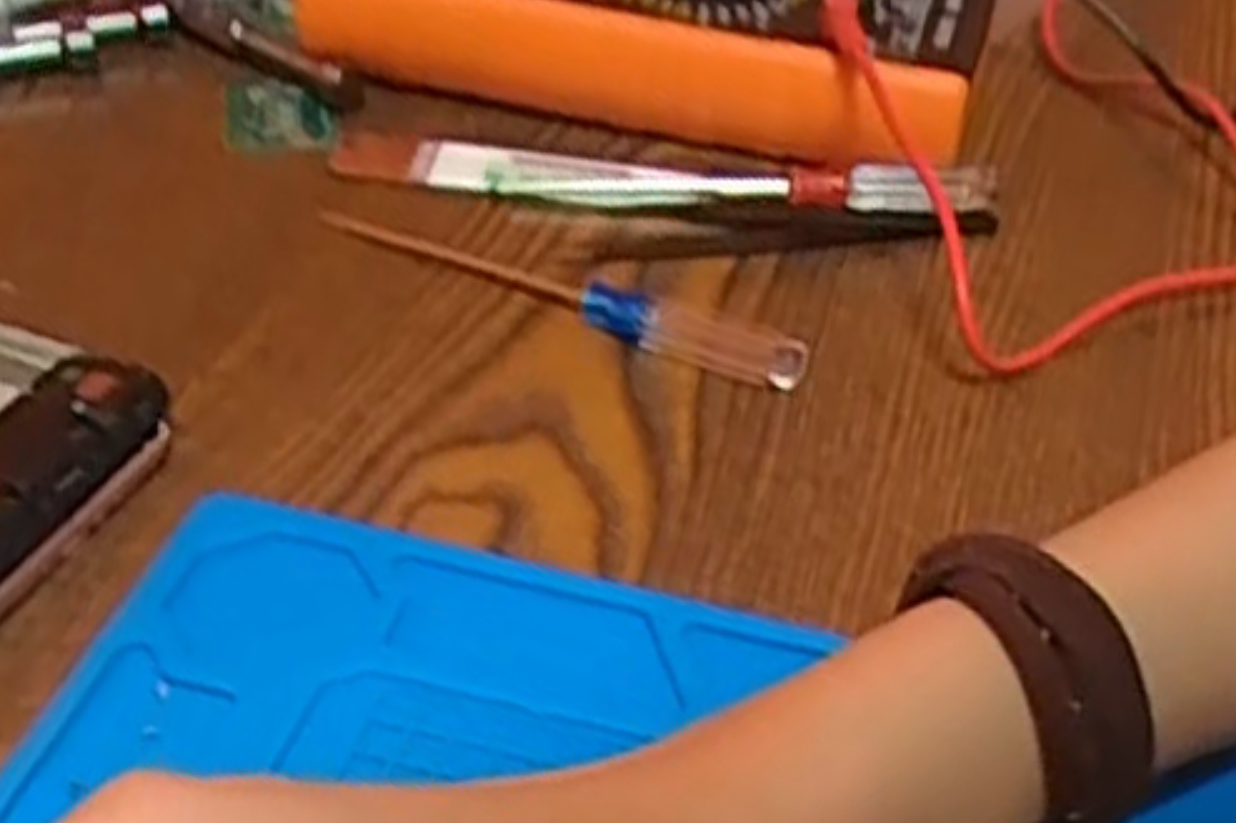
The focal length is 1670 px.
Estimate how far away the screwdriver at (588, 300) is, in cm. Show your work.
Edges: (327, 223), (809, 365)
Real size parallel to the image plane ≈ 11.6 cm
Size in pixels = √((809 − 327)² + (365 − 223)²) = 502 px
Distance from the camera = focal length × real size ÷ size in pixels = 1670 × 11.6 ÷ 502 = 38.6 cm
